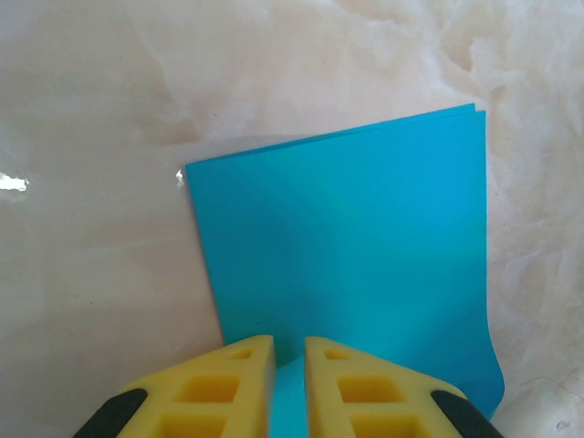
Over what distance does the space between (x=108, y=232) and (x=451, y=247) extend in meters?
0.102

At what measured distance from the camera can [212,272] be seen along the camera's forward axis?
8.4 centimetres

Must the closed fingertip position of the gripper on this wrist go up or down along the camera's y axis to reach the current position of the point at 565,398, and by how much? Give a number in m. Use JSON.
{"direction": "down", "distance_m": 0.052}

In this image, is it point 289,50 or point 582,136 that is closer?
point 289,50

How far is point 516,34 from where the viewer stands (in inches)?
4.54

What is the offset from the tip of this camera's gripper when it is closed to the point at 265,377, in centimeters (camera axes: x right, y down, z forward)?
(-0.5, -0.2, -2.0)

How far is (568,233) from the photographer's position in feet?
0.492

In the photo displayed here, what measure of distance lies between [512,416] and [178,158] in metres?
0.176

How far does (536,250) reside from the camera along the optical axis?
0.141 metres

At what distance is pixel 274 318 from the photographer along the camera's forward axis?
9.3 centimetres

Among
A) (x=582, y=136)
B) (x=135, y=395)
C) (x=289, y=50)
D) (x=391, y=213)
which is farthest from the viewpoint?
(x=582, y=136)

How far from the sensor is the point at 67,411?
0.075 m

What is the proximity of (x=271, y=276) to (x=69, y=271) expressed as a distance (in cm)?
4.4

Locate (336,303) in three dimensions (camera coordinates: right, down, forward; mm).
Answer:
(14, 23, 101)

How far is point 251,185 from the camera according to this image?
8.4 centimetres

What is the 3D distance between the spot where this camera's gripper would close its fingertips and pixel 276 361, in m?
0.005

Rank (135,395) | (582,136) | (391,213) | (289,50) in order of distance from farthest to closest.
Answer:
(582,136) > (391,213) > (289,50) > (135,395)

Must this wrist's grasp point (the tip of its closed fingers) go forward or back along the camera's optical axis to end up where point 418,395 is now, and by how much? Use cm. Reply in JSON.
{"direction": "back", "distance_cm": 3.2}

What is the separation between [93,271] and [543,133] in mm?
152

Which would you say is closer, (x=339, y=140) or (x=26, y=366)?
(x=26, y=366)

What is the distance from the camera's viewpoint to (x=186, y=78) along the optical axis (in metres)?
0.074

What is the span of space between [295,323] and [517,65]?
0.365 feet

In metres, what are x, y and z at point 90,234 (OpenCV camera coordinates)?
(-0.039, 0.002, 0.072)

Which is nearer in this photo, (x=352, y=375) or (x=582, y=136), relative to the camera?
(x=352, y=375)

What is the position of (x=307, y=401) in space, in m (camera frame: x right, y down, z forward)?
(0.005, 0.047, 0.094)

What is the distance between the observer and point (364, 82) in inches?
3.67

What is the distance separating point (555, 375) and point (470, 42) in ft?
0.513
